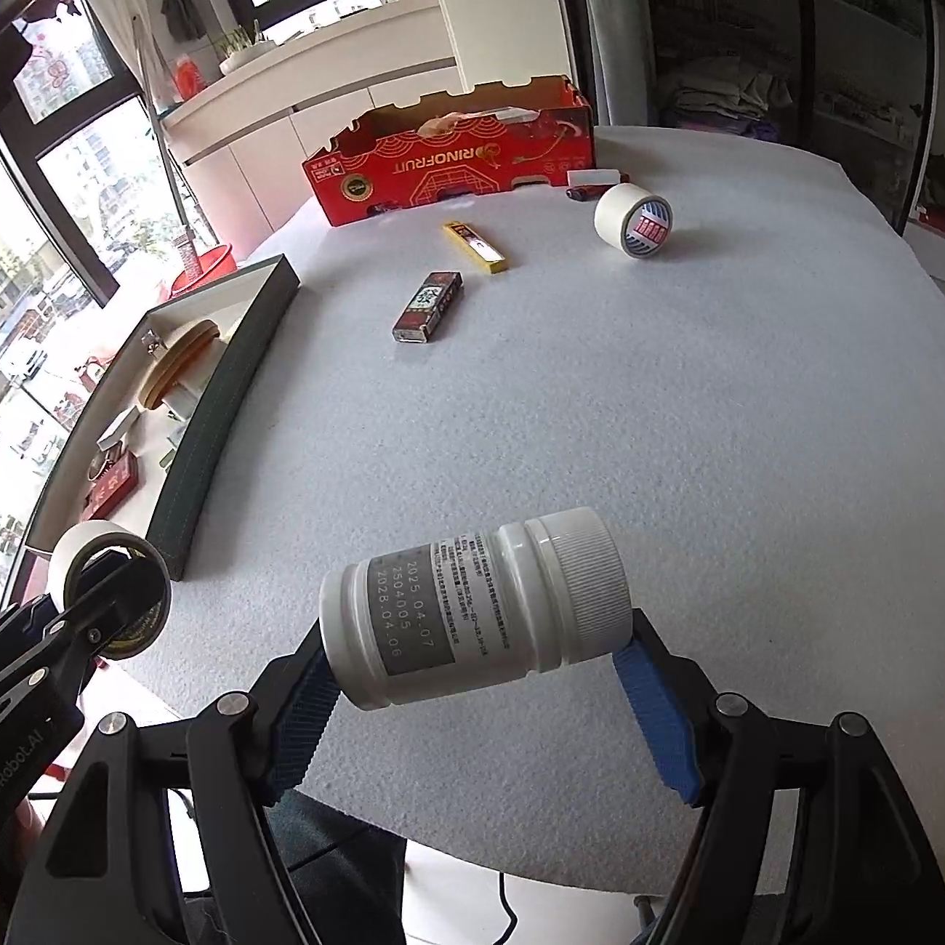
<question>With image x growing to the right, if the target is the tape roll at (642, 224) and the gripper is at the white bottle at (468, 611), is the error (target x minus gripper x) negative or positive?</question>
<answer>positive</answer>
<question>If the gripper traveled in a straight line from the camera to each object, which trip would be shorter, the tape roll or the white bottle at (468, 611)?</question>
<answer>the white bottle</answer>
<question>If the camera moved only as far as the tape roll is away, would it still fall short of the white bottle at (468, 611)?</question>
<answer>no</answer>
<question>From the viewpoint of someone facing the lens, which side is the tape roll on when compared to the white bottle at (468, 611), left or right?</question>
<answer>left</answer>
<question>Using screen coordinates where y increases downward, is the dy needed to move a cursor from the tape roll to the white bottle at (468, 611) negative or positive?</question>
<answer>positive</answer>
